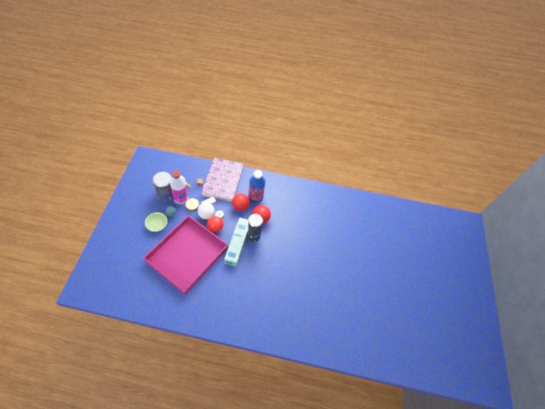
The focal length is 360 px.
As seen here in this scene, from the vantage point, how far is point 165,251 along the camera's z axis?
137.1 cm

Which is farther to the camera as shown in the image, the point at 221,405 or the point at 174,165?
the point at 221,405

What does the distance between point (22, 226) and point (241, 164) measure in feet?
5.584

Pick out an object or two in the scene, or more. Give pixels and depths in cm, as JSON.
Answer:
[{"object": "ball", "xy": [205, 210], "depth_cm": 142.0}, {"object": "tray", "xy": [186, 254], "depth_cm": 137.4}, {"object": "bottle", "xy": [256, 187], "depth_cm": 144.6}, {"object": "box", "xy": [237, 243], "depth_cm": 138.4}]

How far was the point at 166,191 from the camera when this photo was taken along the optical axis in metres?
1.446

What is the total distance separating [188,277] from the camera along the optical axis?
1326 mm

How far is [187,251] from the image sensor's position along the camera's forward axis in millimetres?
1380

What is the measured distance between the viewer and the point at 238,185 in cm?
157.9

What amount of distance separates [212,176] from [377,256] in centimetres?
75.2

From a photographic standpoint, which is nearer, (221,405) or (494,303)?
(494,303)

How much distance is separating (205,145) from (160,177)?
1463mm

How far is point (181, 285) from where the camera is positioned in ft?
4.285

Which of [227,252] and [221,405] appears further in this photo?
[221,405]

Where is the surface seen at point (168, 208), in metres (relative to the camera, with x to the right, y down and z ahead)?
(-0.418, 0.014, 1.434)

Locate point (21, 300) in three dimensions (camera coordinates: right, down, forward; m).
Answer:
(-1.478, 0.565, 2.057)

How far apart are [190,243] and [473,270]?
1.100 metres

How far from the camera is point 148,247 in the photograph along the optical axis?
1376 mm

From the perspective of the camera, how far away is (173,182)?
4.558 ft
